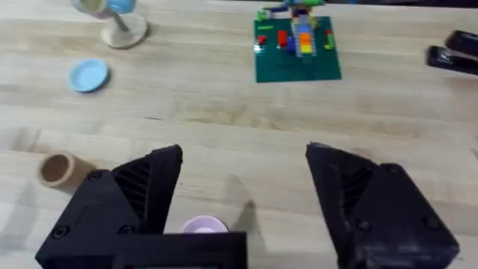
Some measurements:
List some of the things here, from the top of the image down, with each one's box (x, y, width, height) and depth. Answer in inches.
- colorful lego structure: [254, 0, 87, 82], 20.7 in
- white cup stand: [71, 0, 78, 49], 23.3 in
- green lego baseplate: [254, 16, 87, 66], 21.1 in
- black stapler: [426, 31, 52, 44], 19.1 in
- light blue plate: [69, 59, 40, 34], 21.8 in
- brown cardboard tube: [38, 151, 58, 42], 17.6 in
- pink round lid: [182, 215, 47, 18], 16.2 in

